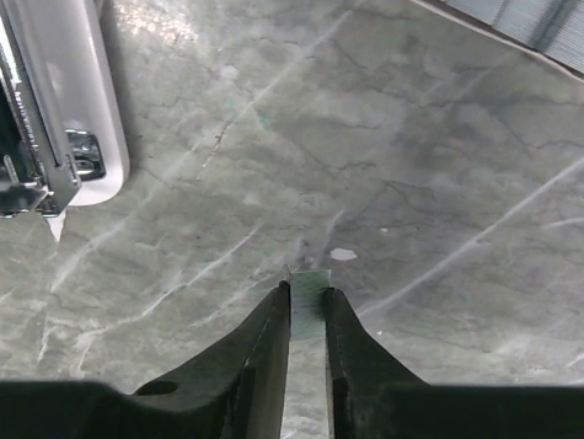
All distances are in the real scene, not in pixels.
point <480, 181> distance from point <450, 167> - 1.0 cm
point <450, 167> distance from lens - 13.7 cm
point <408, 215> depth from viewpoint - 14.6 cm
